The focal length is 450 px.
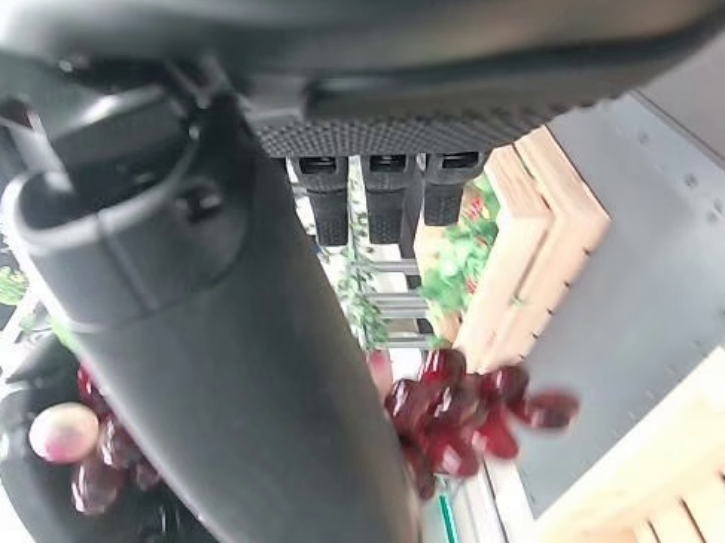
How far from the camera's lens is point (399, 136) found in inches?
3.44

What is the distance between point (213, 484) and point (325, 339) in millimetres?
30

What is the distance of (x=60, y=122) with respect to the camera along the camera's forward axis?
0.159 feet

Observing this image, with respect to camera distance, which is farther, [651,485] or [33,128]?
[651,485]

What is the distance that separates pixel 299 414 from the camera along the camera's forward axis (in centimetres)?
6.9

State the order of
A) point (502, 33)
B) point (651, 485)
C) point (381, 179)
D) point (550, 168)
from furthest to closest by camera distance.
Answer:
point (550, 168)
point (651, 485)
point (381, 179)
point (502, 33)

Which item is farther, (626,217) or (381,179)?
(626,217)

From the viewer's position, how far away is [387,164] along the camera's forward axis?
0.130 metres

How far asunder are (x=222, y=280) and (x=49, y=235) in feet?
0.067

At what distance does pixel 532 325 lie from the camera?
0.705 meters

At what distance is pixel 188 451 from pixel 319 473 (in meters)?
0.022

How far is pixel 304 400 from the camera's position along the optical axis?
0.069 meters

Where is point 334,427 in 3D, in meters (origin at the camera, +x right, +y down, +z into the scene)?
(-0.005, 0.026, 0.074)

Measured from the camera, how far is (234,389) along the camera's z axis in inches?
2.49

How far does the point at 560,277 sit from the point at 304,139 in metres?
0.602

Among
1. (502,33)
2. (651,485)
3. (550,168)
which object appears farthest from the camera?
(550,168)

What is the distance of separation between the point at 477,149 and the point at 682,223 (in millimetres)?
485

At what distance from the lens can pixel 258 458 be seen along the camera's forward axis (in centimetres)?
6.9

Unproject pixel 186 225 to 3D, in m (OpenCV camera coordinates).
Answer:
(-0.021, -0.006, 0.053)

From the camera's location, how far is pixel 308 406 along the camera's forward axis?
0.228 ft

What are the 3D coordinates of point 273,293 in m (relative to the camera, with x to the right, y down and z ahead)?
(-0.013, 0.003, 0.062)

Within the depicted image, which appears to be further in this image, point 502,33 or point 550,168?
point 550,168

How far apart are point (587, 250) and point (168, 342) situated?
625 millimetres
